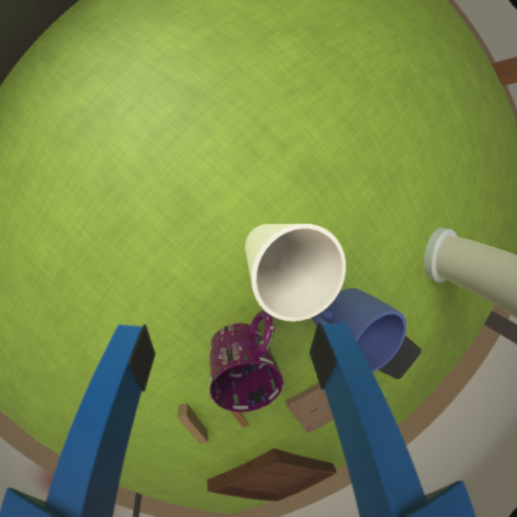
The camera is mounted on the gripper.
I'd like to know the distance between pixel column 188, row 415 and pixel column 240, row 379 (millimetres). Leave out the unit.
104
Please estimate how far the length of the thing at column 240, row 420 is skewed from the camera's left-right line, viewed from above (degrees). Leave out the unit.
71
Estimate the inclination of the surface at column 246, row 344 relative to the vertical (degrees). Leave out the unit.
1
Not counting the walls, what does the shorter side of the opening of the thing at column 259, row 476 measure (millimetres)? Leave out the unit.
192
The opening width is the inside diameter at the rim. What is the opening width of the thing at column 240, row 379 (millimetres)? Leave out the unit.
72
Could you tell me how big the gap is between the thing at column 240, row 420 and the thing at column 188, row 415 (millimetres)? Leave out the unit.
55
